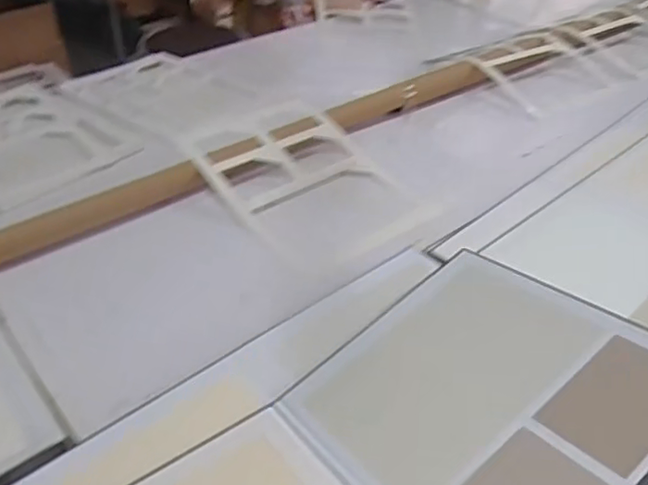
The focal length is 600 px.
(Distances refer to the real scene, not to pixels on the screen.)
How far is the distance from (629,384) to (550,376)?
0.060 metres

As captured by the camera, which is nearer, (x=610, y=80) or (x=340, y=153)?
(x=340, y=153)

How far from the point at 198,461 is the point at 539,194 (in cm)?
63.9

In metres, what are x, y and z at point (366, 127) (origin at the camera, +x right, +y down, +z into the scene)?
(0.076, -0.207, 1.082)

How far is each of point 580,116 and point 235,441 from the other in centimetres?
94.6

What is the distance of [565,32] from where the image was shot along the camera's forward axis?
1.385 meters

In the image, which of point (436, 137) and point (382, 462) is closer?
point (382, 462)

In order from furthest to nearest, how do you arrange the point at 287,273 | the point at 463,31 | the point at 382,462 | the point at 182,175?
1. the point at 463,31
2. the point at 182,175
3. the point at 287,273
4. the point at 382,462

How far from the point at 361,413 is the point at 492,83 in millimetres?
891

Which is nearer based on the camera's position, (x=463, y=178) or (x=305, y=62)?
(x=463, y=178)

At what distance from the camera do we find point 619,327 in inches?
20.34

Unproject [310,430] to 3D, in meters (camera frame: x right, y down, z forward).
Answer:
(-0.012, 0.169, 0.541)

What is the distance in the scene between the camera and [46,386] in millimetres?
652

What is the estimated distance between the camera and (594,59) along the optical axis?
52.95 inches

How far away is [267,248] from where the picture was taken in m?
0.845

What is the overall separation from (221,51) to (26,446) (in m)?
0.998

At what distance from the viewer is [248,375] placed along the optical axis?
2.019 ft

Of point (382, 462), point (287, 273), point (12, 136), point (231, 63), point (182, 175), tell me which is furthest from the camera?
point (231, 63)

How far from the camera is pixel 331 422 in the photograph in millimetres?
547

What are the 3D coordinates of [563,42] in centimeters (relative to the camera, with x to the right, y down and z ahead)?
(54.2, -45.4, 136.5)

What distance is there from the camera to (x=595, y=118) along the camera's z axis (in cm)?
115.0

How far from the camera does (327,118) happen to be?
3.427ft

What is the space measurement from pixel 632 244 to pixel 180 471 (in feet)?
2.142
